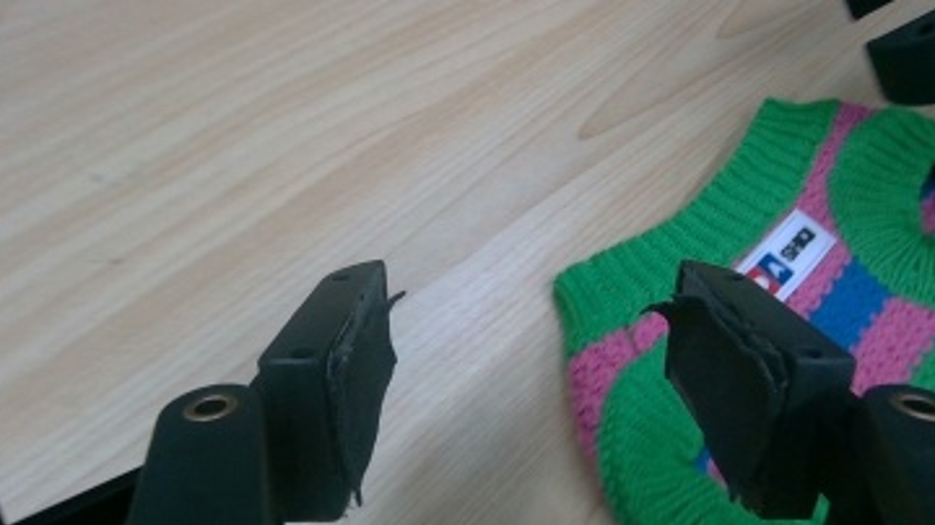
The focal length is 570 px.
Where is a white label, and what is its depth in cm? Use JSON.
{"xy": [780, 266], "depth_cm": 14.8}
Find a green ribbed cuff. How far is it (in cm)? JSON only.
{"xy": [622, 279], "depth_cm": 14.4}
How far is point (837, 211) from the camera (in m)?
0.159
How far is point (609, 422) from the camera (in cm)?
12.6
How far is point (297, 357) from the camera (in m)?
0.075
